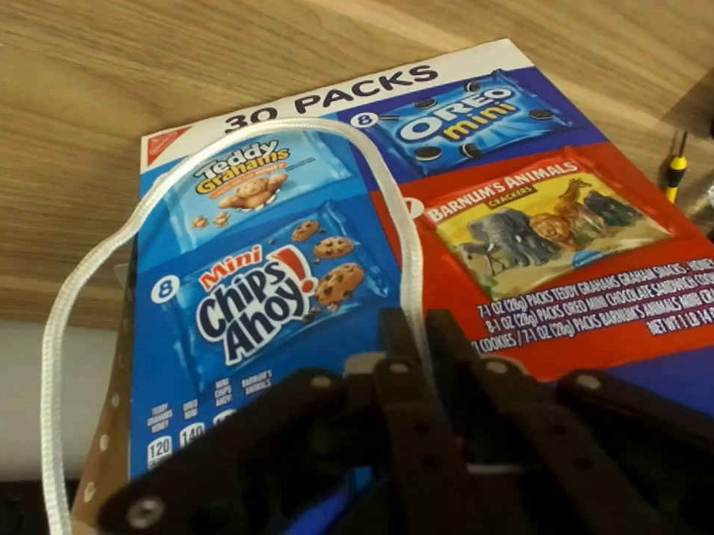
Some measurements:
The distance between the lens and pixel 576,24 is 35.3 cm.
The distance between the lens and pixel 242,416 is 10.6 cm.
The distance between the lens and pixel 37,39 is 28.3 cm.
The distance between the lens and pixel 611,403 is 11.5 cm.
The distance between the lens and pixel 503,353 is 19.4 cm.
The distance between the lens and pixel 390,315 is 16.2 cm.
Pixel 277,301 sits 22.0 cm from the camera.
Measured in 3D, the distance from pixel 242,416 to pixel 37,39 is 27.7 cm.
